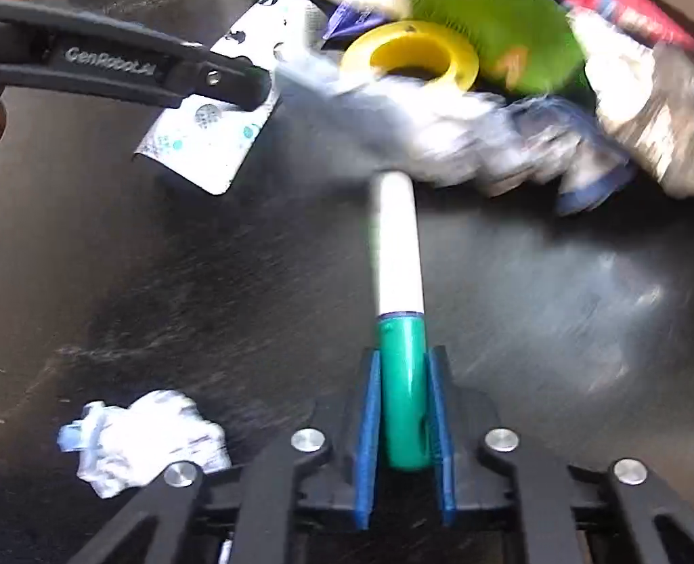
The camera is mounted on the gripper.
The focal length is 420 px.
In the actual world, the spot at pixel 231,428 is how far from the spot at pixel 338,223 in mm? No need to be exact.

81mm

Looking at this photo, what's the depth of the spot at pixel 231,428 in mm? No need to be exact.

131mm

The spot at pixel 411,154 further away than the spot at pixel 179,25? (Y/N)

N

how far away is the spot at pixel 317,355 from the camera in this shot
Measure in mm. No need to be exact.

135mm

Depth comparison between the spot at pixel 57,364 and the spot at pixel 451,398: which is farther?

the spot at pixel 57,364

So how far away from us is the spot at pixel 338,223 in this picture in mm? No need to be exact.

149mm

